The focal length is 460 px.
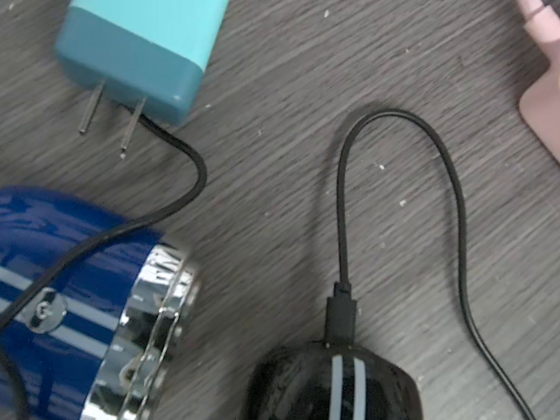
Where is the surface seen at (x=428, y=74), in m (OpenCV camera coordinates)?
(0.056, -0.048, 0.175)

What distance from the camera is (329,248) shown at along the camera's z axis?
0.537 feet

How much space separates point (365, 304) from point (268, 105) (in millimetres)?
74

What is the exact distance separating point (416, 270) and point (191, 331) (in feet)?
0.264

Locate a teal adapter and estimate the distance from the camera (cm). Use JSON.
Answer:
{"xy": [139, 26], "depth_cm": 13.0}

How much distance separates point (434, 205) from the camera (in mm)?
170

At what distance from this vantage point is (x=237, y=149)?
163 mm

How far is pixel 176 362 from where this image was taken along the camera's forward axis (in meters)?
0.153

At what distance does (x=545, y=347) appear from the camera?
16.9 centimetres

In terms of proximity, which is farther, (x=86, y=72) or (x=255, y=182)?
(x=255, y=182)

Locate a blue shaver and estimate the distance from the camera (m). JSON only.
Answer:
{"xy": [63, 306], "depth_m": 0.118}

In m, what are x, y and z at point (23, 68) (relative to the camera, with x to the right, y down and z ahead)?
(-0.087, -0.045, 0.156)

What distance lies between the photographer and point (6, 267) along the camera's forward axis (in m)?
0.117

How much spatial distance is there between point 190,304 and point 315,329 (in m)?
0.049

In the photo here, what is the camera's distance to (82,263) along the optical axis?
12.1 centimetres

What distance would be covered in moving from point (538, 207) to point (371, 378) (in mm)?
95

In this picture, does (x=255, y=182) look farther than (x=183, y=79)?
Yes

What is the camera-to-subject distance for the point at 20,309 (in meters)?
0.113
